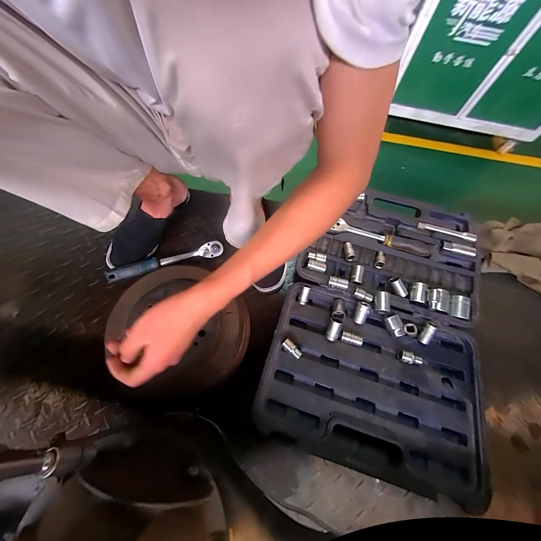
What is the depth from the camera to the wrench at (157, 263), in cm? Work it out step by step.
Edges: (106, 278), (223, 246)
True size across the view ≈ 26.9 cm
Size in pixels = √((223 − 106)² + (278 − 246)²) = 121 px
Focal length ≈ 230 px
Depth = focal length × true size ÷ size in pixels = 230 × 26.9 ÷ 121 = 51.1 cm
